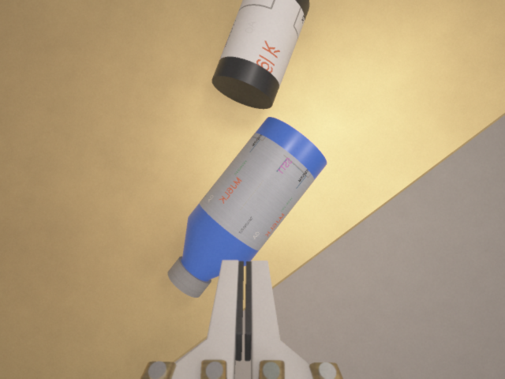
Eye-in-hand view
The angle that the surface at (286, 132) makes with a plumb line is 74°.
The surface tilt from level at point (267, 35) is 17°.
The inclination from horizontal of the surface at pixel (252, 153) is 39°.
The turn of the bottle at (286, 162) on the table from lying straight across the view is 52°.
